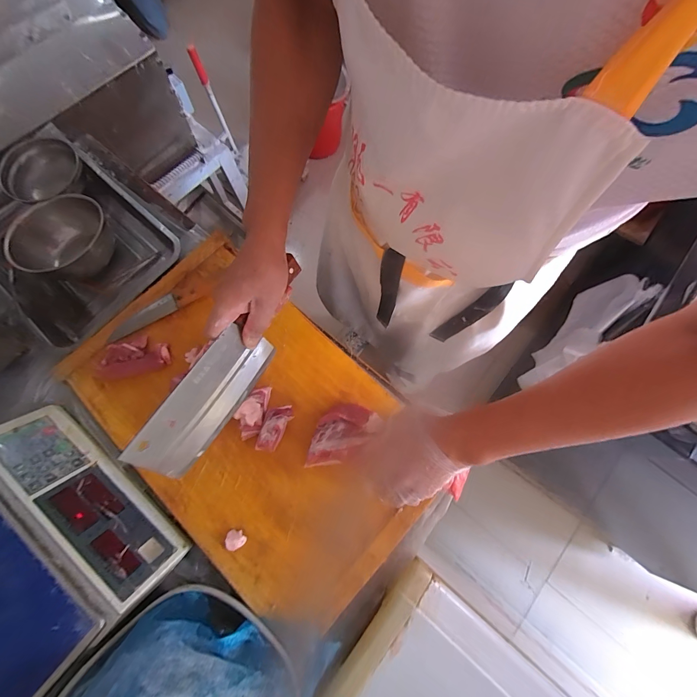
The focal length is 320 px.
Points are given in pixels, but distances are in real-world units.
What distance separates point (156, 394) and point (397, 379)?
832mm

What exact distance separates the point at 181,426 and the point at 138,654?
0.863ft

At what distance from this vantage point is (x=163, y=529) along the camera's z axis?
1.605ft

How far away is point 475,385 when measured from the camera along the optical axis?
1.420 metres

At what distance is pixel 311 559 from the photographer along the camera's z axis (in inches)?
18.20

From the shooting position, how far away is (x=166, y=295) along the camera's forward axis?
1.886ft

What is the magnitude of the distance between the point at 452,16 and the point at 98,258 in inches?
27.55

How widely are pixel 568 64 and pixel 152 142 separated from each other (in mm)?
1213

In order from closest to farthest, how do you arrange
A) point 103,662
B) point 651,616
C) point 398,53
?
point 398,53 → point 103,662 → point 651,616

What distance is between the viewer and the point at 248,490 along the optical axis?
49.2 cm

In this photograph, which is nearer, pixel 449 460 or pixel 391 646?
pixel 449 460

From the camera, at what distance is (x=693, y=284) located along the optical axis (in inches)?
24.76

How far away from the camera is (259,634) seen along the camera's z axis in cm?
43.1

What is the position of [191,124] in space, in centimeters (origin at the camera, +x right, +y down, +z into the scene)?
(-55.0, -78.5, 113.7)

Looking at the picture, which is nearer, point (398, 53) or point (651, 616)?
point (398, 53)

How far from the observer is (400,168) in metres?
0.258

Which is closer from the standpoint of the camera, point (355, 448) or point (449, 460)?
point (449, 460)

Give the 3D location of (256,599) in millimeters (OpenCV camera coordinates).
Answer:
(-128, 349, 450)

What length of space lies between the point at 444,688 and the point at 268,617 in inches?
10.18

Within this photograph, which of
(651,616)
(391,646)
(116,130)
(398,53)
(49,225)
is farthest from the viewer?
(651,616)

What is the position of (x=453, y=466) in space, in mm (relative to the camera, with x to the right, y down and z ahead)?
(123, 138, 380)

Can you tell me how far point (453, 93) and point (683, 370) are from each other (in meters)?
0.276

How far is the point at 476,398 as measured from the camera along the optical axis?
1399mm
